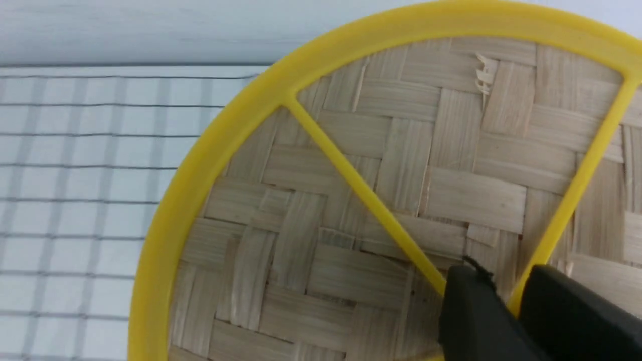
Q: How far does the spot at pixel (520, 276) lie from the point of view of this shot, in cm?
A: 12.6
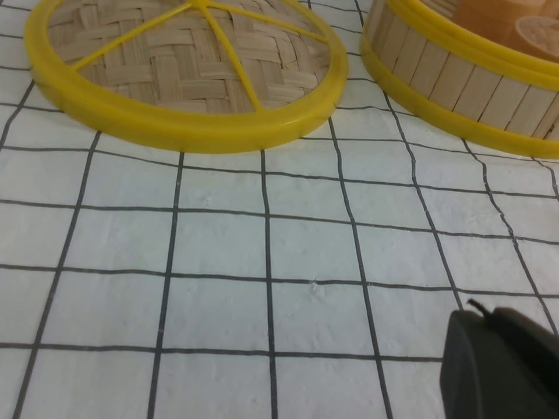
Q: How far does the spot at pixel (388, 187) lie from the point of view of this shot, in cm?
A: 32.8
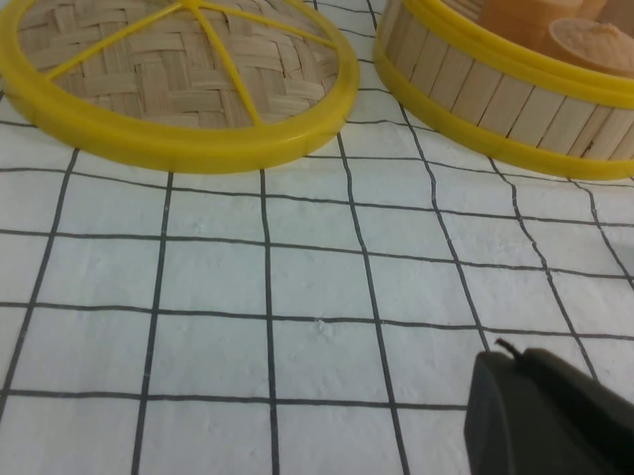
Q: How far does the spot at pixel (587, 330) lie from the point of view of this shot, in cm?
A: 29.9
